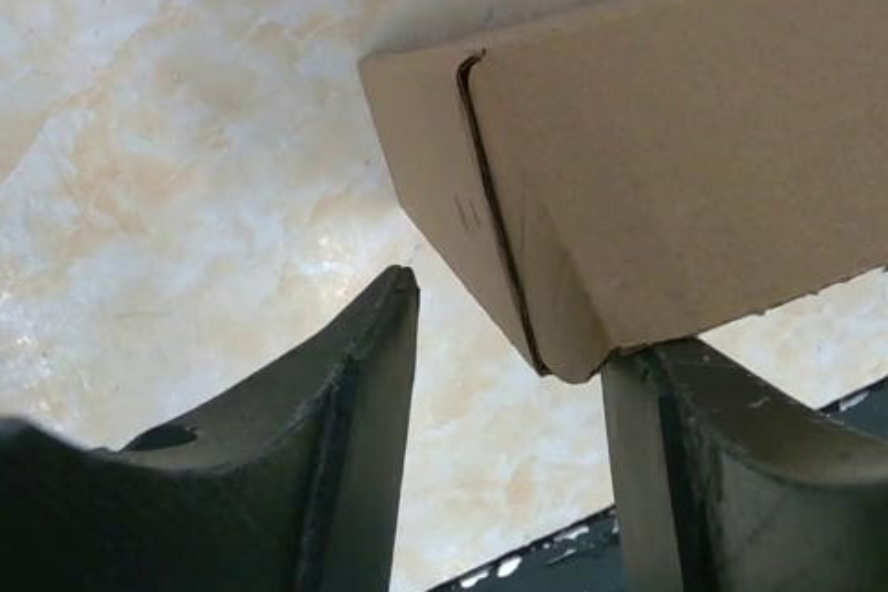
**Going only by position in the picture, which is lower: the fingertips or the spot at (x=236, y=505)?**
the spot at (x=236, y=505)

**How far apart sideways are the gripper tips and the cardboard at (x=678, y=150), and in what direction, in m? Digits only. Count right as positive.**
0.031

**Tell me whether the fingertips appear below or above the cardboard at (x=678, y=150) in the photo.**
below

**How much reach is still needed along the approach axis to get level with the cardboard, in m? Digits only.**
0.015

